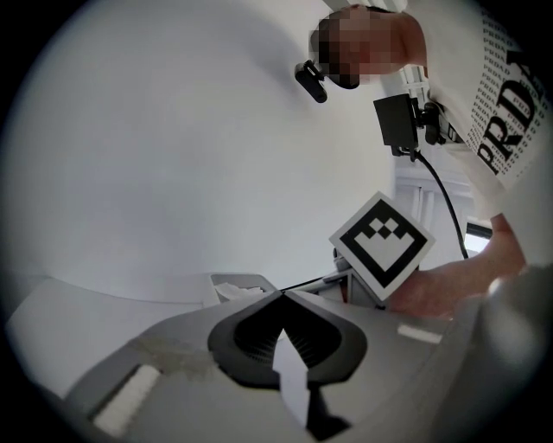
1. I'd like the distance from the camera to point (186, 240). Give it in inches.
8.3 inches.
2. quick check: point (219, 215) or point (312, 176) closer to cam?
Point (219, 215).
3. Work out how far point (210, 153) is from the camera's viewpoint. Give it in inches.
8.4 inches.
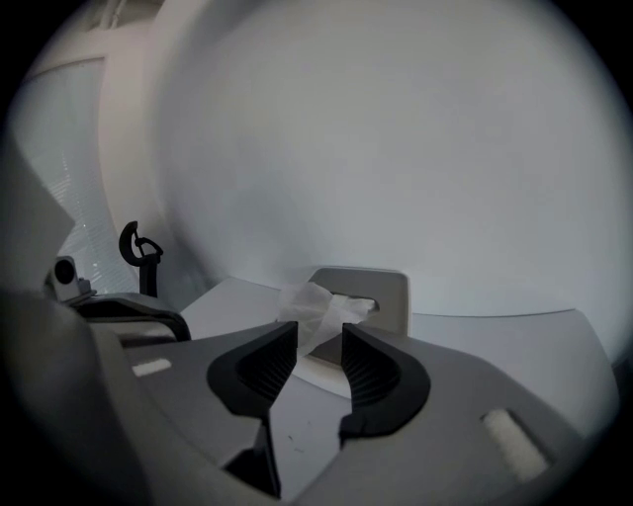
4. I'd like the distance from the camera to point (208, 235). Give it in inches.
15.5 inches.
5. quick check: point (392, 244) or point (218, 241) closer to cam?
Point (392, 244).
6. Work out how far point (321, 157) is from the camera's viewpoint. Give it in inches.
6.4 inches.
